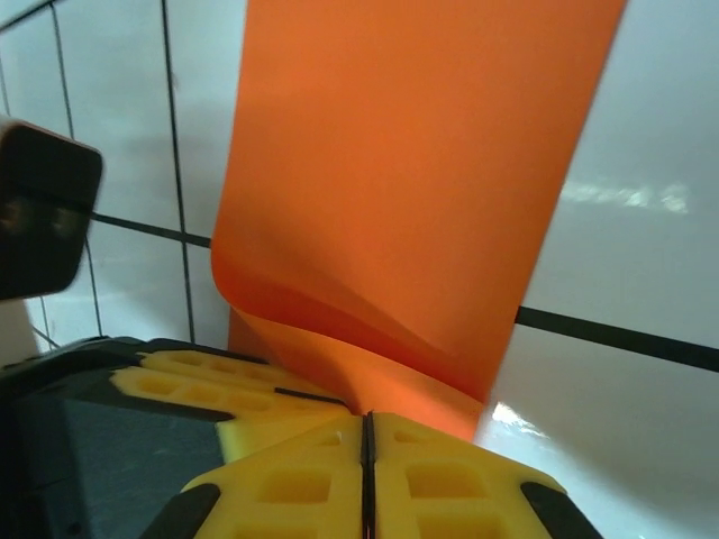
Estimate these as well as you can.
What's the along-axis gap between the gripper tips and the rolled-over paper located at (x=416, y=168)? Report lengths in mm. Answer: Around 34 millimeters.
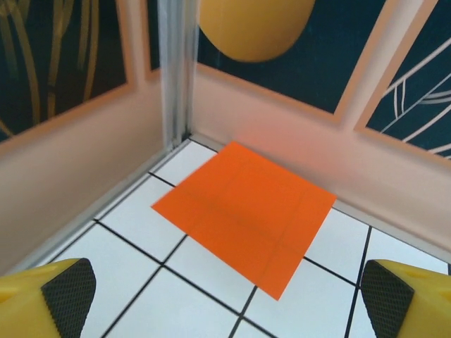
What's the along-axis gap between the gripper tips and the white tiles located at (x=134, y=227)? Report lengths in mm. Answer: Around 203 millimeters.
